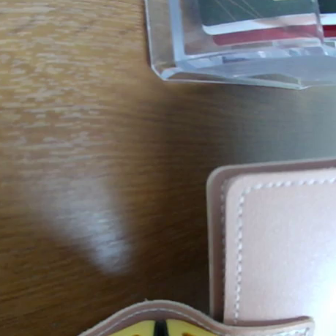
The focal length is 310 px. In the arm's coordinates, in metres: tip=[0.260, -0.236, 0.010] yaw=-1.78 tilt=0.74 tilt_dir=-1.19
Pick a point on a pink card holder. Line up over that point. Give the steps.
Pink card holder: at (317, 236)
Where the gripper would land: (160, 319)
Gap right in the image ≈ 0.024 m
Gap up in the image ≈ 0.033 m
Image right, in the arm's axes = (cos(yaw), sin(yaw)) = (cos(-1.78), sin(-1.78)) = (-0.208, -0.978)
Image up, in the arm's axes = (-sin(yaw), cos(yaw)) = (0.978, -0.208)
Move = gap right * image right + gap up * image up = 0.024 * (-0.208, -0.978) + 0.033 * (0.978, -0.208) = (0.027, -0.030) m
Goal = tip + move = (0.260, -0.236) + (0.027, -0.030) = (0.287, -0.266) m
Length of the move = sqrt(0.027^2 + (-0.030)^2) = 0.040 m
Lined up to begin with (within 0.02 m)? 0.040 >= 0.02, so no
